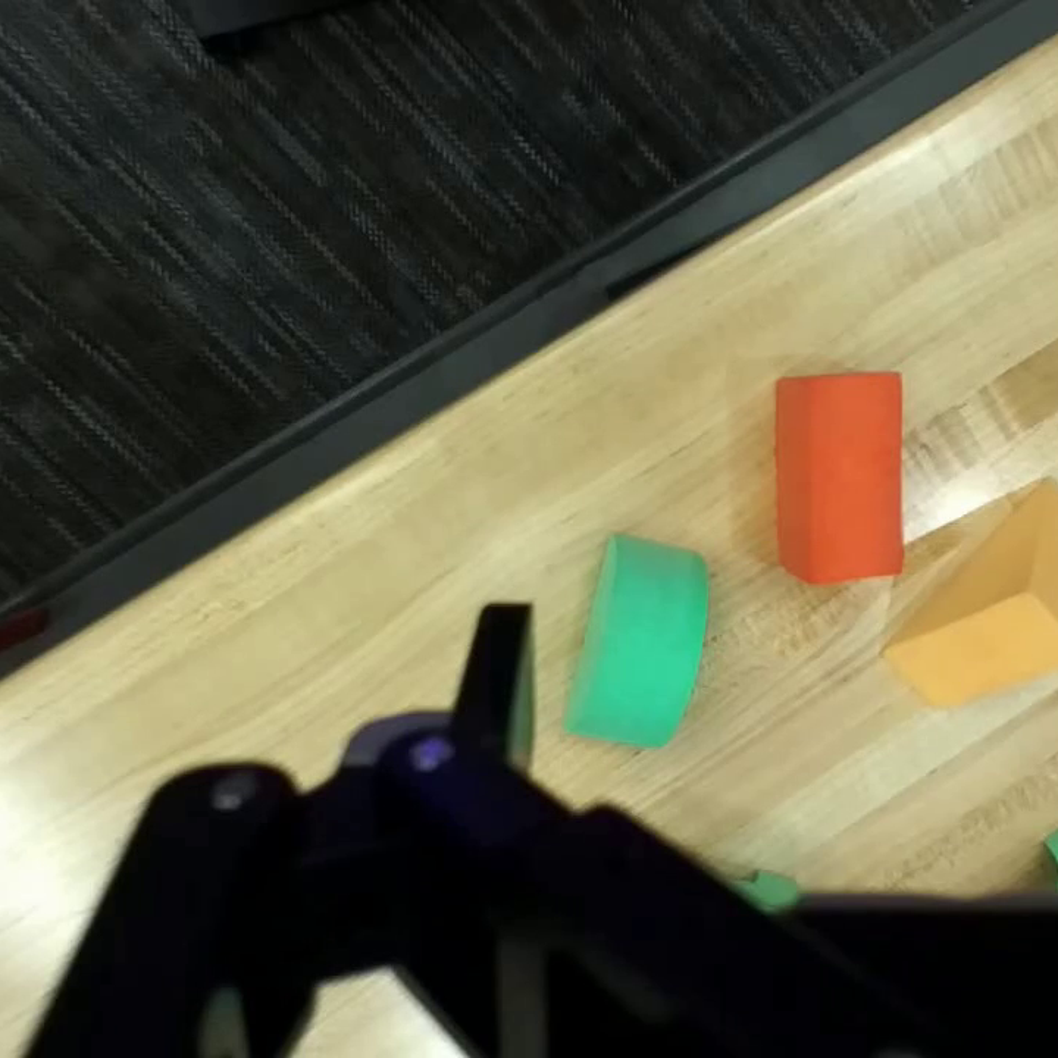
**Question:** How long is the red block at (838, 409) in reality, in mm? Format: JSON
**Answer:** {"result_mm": 74}

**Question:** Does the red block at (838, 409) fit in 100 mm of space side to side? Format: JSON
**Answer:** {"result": true}

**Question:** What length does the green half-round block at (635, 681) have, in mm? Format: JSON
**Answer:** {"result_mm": 74}

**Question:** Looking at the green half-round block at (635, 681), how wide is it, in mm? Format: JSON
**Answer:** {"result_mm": 41}

